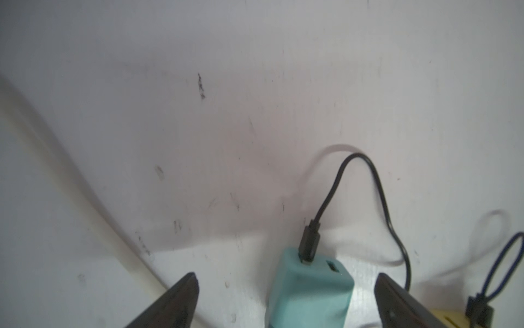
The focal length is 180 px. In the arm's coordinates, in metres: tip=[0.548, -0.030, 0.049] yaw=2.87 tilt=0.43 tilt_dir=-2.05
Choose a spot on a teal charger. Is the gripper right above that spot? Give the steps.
Teal charger: at (309, 293)
Going straight down, the gripper lands at: (268, 249)
Gap right in the picture ≈ 0.020 m
Gap up in the picture ≈ -0.011 m
Picture right, in the arm's axes = (cos(yaw), sin(yaw)) = (cos(2.87), sin(2.87)) = (-0.963, 0.268)
Picture up, in the arm's axes = (-sin(yaw), cos(yaw)) = (-0.268, -0.963)
Move = gap right × picture right + gap up × picture up = 0.020 × (-0.963, 0.268) + (-0.011) × (-0.268, -0.963) = (-0.016, 0.016) m
Goal = tip + move = (0.548, -0.030) + (-0.016, 0.016) = (0.532, -0.014) m
Length of the move = √((-0.016)² + 0.016²) = 0.023 m
Lined up (within 0.02 m)? 0.023 ≥ 0.02, so no
